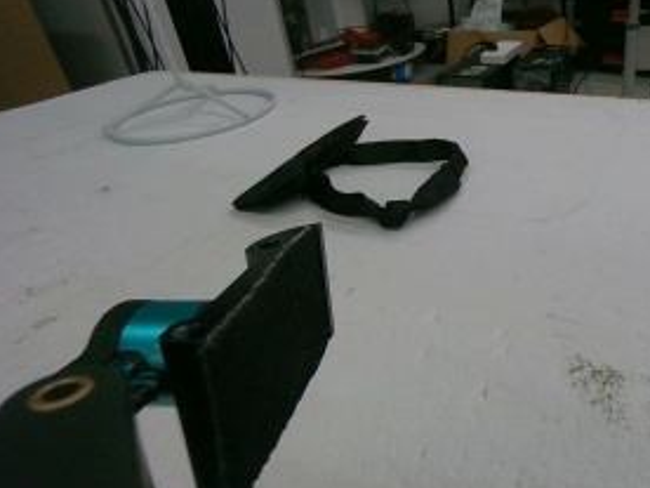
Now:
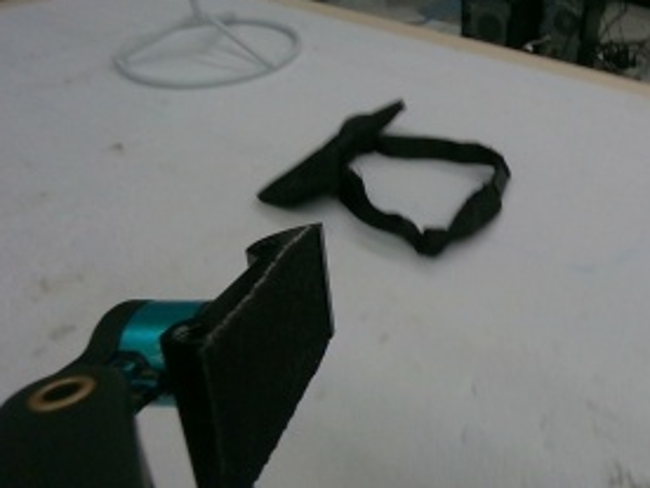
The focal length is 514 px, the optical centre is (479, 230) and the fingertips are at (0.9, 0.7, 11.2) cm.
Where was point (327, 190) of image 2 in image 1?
[297, 191]
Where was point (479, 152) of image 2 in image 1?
[436, 146]
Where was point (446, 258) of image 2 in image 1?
[409, 227]
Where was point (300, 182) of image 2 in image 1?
[270, 187]
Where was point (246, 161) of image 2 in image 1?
[223, 184]
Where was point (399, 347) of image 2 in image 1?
[365, 296]
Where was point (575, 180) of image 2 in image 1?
[530, 160]
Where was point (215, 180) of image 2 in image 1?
[194, 200]
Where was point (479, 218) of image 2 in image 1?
[438, 191]
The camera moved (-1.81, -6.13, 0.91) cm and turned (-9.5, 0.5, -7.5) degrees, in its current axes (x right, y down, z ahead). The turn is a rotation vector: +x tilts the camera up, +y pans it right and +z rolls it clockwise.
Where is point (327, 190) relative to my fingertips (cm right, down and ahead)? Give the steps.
In image 1: (297, 191)
Lens distortion: small
Without the rotation = (297, 191) rotated by (9.5, -0.5, 7.5) degrees = (299, 78)
Disparity in y = 78 − 190 = -112 px
Pixels from centre = 78 − 230 = -152 px
Depth = (focal length × move down − pixels from centre × move ahead) ÷ disparity = (514 × (-6.13) − (-152) × 0.91) ÷ (-112) = (-3150.82 − (-138.32)) ÷ (-112) = -3012.5 ÷ (-112) = 26.9 cm
Right of the camera = (x − centre x) × depth ÷ focal length = (327 − 479) × 26.9 ÷ 514 = -8.0 cm
Down from the camera = (y − centre y) × depth ÷ focal length = (190 − 230) × 26.9 ÷ 514 = -2.1 cm
Offset = (right, down, depth) − fingertips = (-8.0, -2.1, 26.9) − (0.9, 0.7, 11.2) = (-8.9, -2.8, 15.7) cm
Between the fingers? no
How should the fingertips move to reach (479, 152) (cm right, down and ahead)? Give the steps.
In image 1: (436, 146)
Lens distortion: small
Without the rotation = (436, 146) rotated by (9.5, -0.5, 7.5) degrees = (447, 50)
Disparity in y = 50 − 152 = -102 px
Pixels from centre = 50 − 230 = -180 px
Depth = (focal length × move down − pixels from centre × move ahead) ÷ disparity = (514 × (-6.13) − (-180) × 0.91) ÷ (-102) = (-3150.82 − (-163.8)) ÷ (-102) = -2987.02 ÷ (-102) = 29.3 cm
Right of the camera = (x − centre x) × depth ÷ focal length = (479 − 479) × 29.3 ÷ 514 = 0.0 cm
Down from the camera = (y − centre y) × depth ÷ focal length = (152 − 230) × 29.3 ÷ 514 = -4.4 cm
Offset = (right, down, depth) − fingertips = (0.0, -4.4, 29.3) − (0.9, 0.7, 11.2) = (-0.9, -5.1, 18.1) cm
Between the fingers? no
